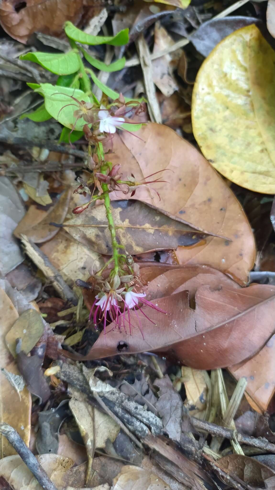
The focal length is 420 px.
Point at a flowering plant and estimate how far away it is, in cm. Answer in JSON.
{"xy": [101, 171], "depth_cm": 23.3}
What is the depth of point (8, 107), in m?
0.29
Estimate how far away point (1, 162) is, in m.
0.29
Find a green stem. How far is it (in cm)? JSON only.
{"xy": [110, 220], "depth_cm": 23.1}
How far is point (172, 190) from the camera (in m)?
0.28
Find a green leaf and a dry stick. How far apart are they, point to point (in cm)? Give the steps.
Green leaf: at (96, 38), depth ≈ 25.9 cm
Dry stick: at (48, 270), depth ≈ 27.2 cm
Offset across the image ≈ 14.7 cm
Depth offset = 27.2 - 25.9 = 1.3 cm
Distance = √(offset across the image² + depth offset²) = √(14.7² + 1.3²) = 14.8 cm
